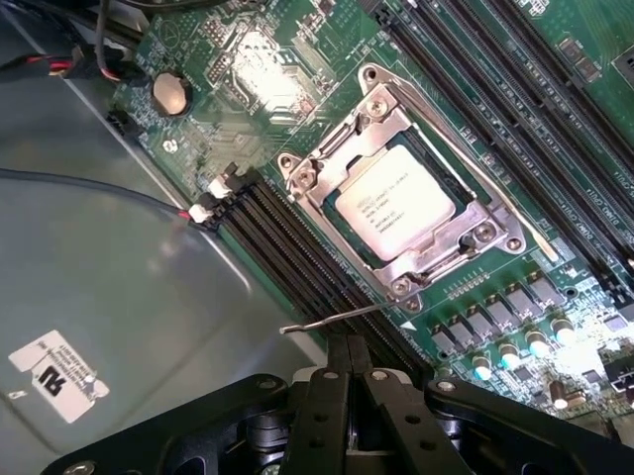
(1) Camera-wise, the green motherboard located at <516, 79> or the cpu located at <394, 202>, which is closer?
Solution: the green motherboard
(2) Which sits closer to the camera, the point at <389, 174> or the point at <258, 269>, in this frame?
Solution: the point at <389, 174>
(3) Depth reading at the metal-framed socket located at <487, 233>?
Solution: 6.5 in
(4) Next, the distance between the point at <258, 269> and the cpu located at <394, 202>.
Solution: 3.6 in
(5) What distance separates the point at <324, 236> from the camera?
Solution: 7.9 in
